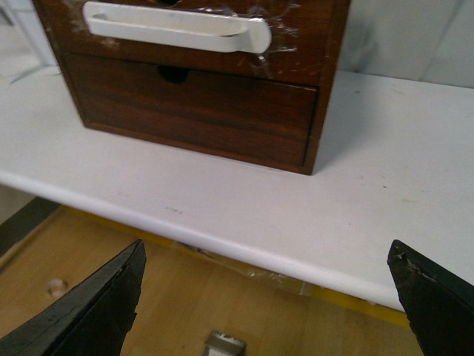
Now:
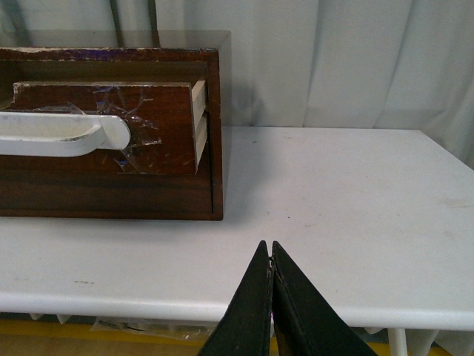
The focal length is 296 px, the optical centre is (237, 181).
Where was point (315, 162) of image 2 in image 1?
[428, 126]
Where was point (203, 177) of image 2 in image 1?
[301, 128]
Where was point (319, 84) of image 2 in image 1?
[461, 28]
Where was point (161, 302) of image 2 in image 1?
[241, 245]
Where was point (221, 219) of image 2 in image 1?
[309, 174]
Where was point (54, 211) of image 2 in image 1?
[151, 136]
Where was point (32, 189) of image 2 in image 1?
[136, 113]
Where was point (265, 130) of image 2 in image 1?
[372, 79]
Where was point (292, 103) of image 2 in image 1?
[416, 50]
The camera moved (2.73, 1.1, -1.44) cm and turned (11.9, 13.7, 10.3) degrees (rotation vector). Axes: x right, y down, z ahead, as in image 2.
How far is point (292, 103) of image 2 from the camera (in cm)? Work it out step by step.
Match in image 1: (416, 50)
Lens distortion: small
Without the rotation = (416, 50) rotated by (-11.9, -13.7, -10.3) degrees = (306, 108)
Parallax in x = 306 − 292 = 14 px
Pixels from centre = 306 − 237 = 69 px
Depth = (focal length × move right − pixels from centre × move ahead) / parallax = (296 × 2.73 − 69 × (-1.44)) / 14 = (808.08 − (-99.36)) / 14 = 907.44 / 14 = 64.8 cm
